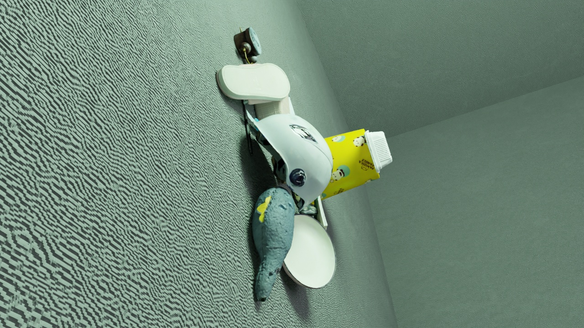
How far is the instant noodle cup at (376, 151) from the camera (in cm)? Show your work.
Opposite edges: (366, 131), (379, 172)
Real size: about 14.4 cm
Size in pixels = sqrt((379 - 366)^2 + (172 - 131)^2) = 43 px
Focal length: about 420 px
Distance from the camera = focal length * real size / size in pixels = 420 * 14.4 / 43 = 140.7 cm
